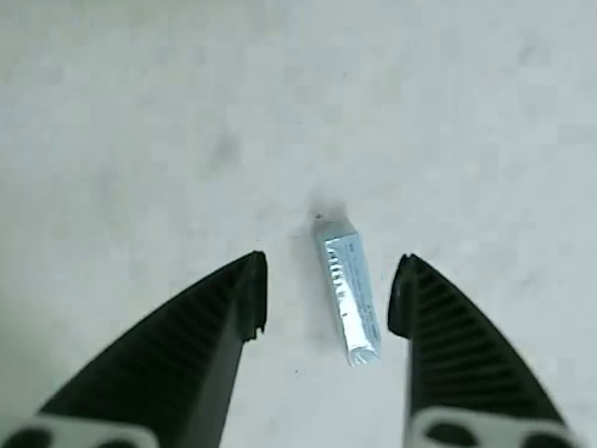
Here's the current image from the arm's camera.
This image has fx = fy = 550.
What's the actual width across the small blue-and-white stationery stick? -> ~1.7 centimeters.
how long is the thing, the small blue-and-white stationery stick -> ~7.0 centimeters.
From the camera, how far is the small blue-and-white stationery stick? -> ~23.9 centimeters.
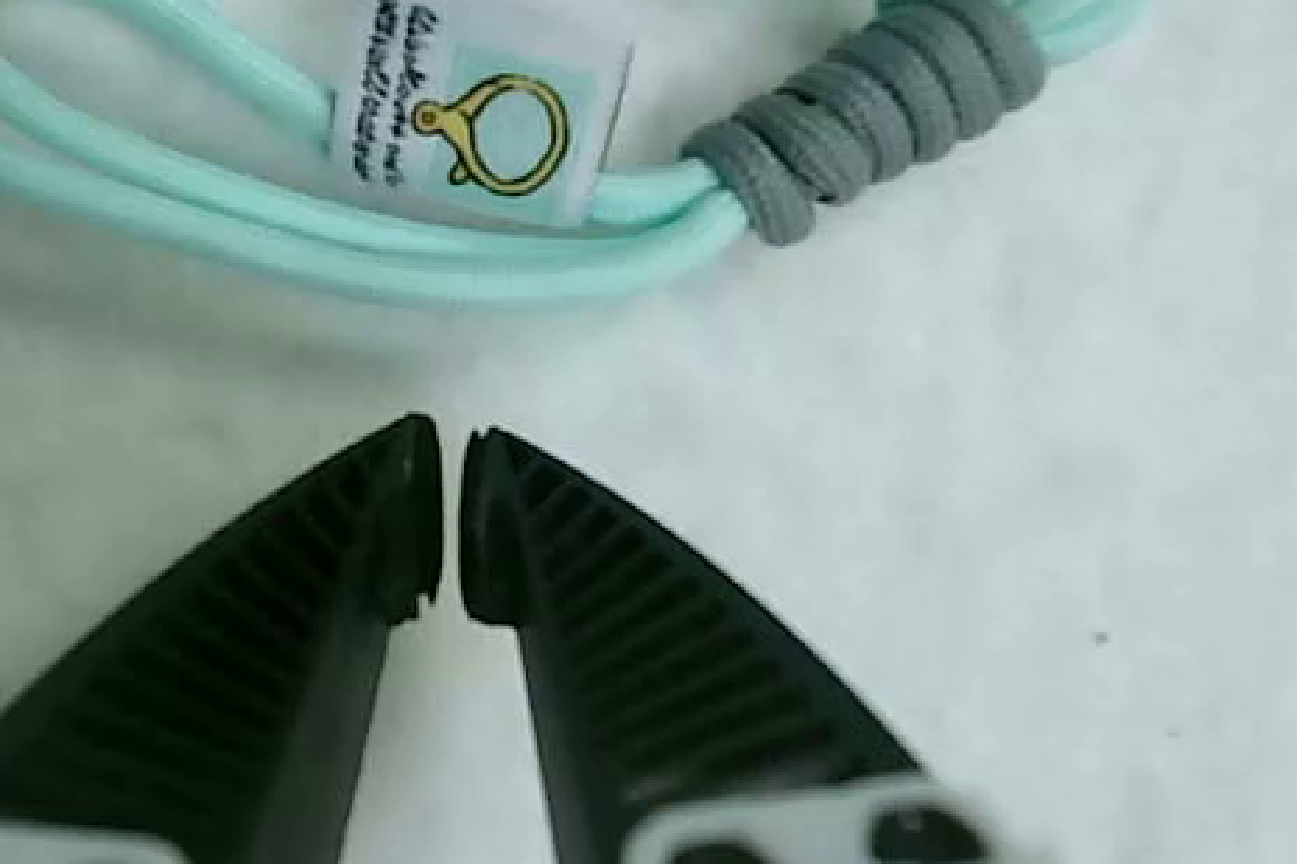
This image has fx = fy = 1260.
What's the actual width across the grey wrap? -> ~1.7 centimeters.
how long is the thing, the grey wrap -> ~3.6 centimeters.
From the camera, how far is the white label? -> ~14.4 centimeters.
